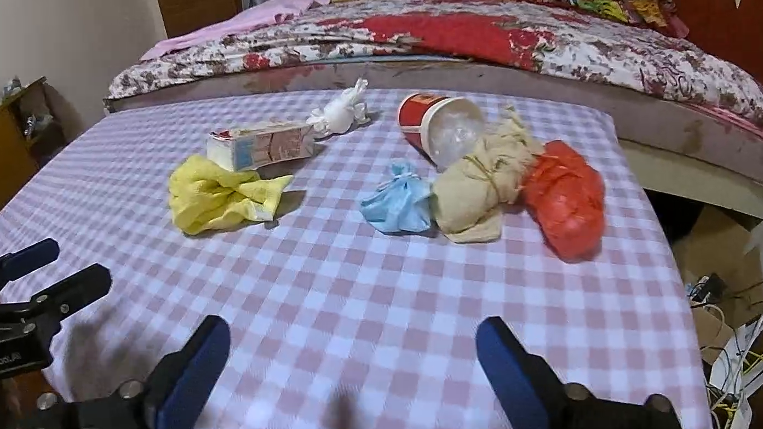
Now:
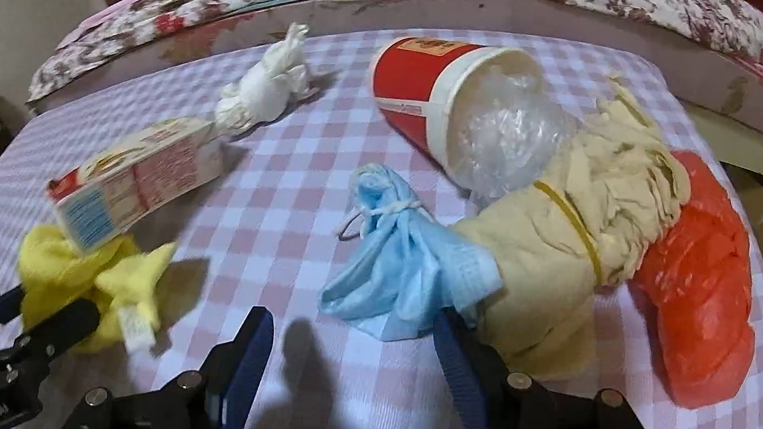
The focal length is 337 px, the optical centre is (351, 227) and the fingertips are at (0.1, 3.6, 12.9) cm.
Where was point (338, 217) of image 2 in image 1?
[379, 176]
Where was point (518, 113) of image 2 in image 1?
[458, 129]
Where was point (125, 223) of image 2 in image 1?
[257, 164]
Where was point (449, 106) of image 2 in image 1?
[427, 126]
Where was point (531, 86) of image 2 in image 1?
[466, 116]
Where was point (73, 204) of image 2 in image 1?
[238, 142]
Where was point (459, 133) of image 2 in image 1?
[432, 139]
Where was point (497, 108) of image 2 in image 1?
[448, 127]
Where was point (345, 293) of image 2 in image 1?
[371, 202]
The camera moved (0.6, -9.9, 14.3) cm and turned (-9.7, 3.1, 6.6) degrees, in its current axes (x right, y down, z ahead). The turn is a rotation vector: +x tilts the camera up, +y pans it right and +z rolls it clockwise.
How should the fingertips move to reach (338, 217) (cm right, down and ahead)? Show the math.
In image 1: (379, 176)
Lens distortion: small
With the camera's turn undone = (379, 176) rotated by (9.7, -3.1, -6.6) degrees = (352, 114)
Parallax in y = 114 - 217 = -103 px
Pixels from centre = 114 - 227 = -113 px
Depth = (focal length * move down - pixels from centre * move ahead) / parallax = (337 * (-9.9) - (-113) * 14.3) / (-103) = (-3336.3 - (-1615.9)) / (-103) = -1720.4 / (-103) = 16.7 cm
Right of the camera = (x - centre x) * depth / focal length = (338 - 351) * 16.7 / 337 = -0.6 cm
Down from the camera = (y - centre y) * depth / focal length = (217 - 227) * 16.7 / 337 = -0.5 cm
From the fingertips = (right, down, depth) - fingertips = (-0.6, -0.5, 16.7) - (0.1, 3.6, 12.9) = (-0.7, -4.1, 3.8) cm
Between the fingers? no
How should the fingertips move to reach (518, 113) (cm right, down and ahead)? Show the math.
In image 1: (458, 129)
Lens distortion: too large to triangulate
Depth by eye ≈ 11.0 cm
Right of the camera ≈ 6.3 cm
Down from the camera ≈ -4.3 cm
From the fingertips = (right, down, depth) - fingertips = (6.3, -4.3, 11.0) - (0.1, 3.6, 12.9) = (6.2, -7.9, -1.9) cm
Between the fingers? no
